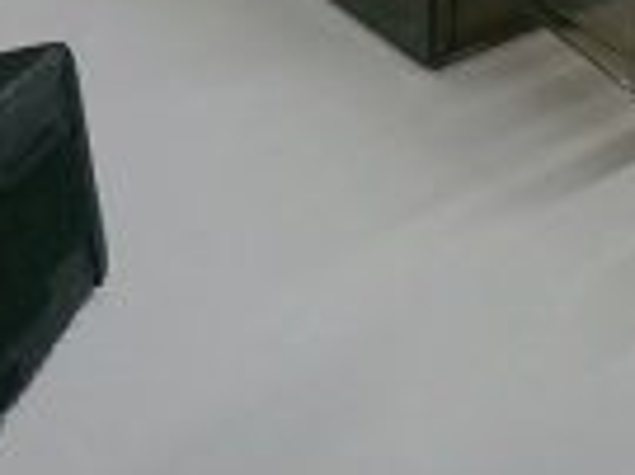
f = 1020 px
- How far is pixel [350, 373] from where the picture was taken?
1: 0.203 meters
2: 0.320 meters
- 1: 0.203 meters
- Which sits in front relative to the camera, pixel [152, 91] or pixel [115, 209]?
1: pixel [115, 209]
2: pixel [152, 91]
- 1: pixel [115, 209]
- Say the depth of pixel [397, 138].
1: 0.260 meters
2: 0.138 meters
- 1: 0.260 meters
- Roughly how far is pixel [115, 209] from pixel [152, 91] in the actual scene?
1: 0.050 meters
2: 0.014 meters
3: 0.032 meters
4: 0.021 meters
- 1: 0.050 meters
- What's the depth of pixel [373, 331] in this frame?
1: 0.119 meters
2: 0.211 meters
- 2: 0.211 meters
